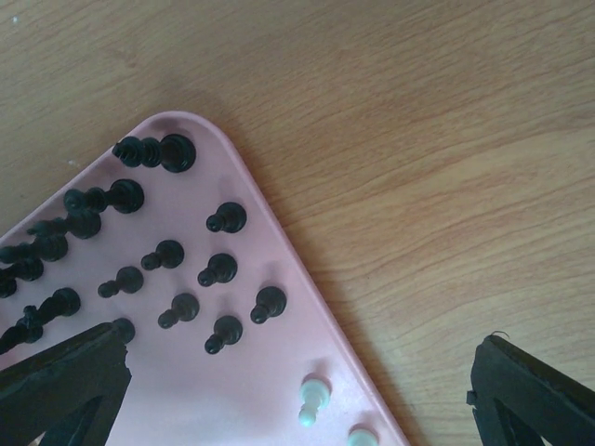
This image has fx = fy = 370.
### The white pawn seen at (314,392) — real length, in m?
It comes to about 0.022 meters.

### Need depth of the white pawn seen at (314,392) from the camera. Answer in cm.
Looks like 18.5 centimeters.

